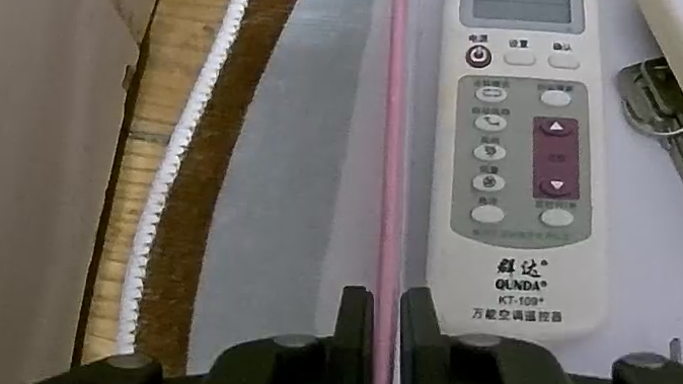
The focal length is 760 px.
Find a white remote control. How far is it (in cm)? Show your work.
Position in the image: (521, 130)
Edges: (437, 128), (603, 139)
Apparent size = √((603 - 437)² + (139 - 128)²) = 166 px
Real size ≈ 4.9 cm
Depth = focal length × real size / apparent size = 760 × 4.9 / 166 = 22.4 cm
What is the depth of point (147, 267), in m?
0.23
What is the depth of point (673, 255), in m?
0.22
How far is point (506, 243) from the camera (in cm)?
20.5
